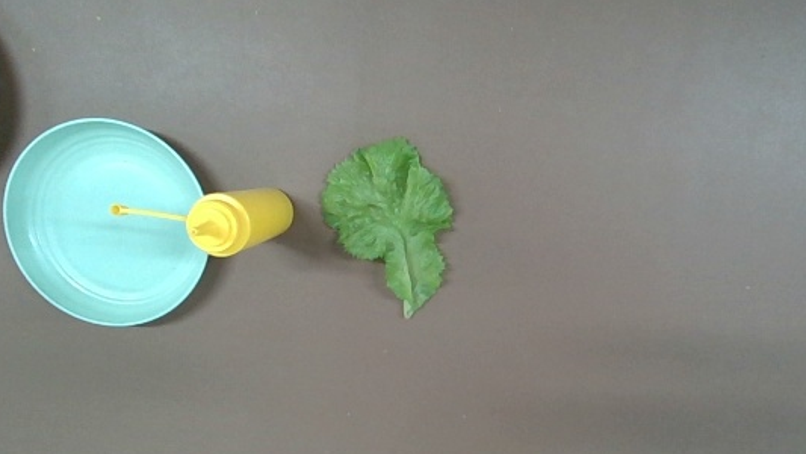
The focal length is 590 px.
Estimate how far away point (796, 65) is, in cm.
54.0
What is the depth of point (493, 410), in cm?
60.8
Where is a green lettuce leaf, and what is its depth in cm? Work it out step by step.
Pixel: (387, 206)
Endpoints: (349, 158), (442, 277)
Apparent span = sqrt((442 - 349)^2 + (277 - 158)^2) = 151 px
Actual span ≈ 14.5 cm
Depth = focal length * actual span / apparent span = 590 * 14.5 / 151 = 56.7 cm
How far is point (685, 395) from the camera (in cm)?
60.2
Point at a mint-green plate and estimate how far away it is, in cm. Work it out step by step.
Pixel: (112, 270)
Endpoints: (96, 118), (111, 324)
Apparent span = sqrt((111 - 96)^2 + (324 - 118)^2) = 207 px
Actual span ≈ 19.8 cm
Depth = focal length * actual span / apparent span = 590 * 19.8 / 207 = 56.4 cm
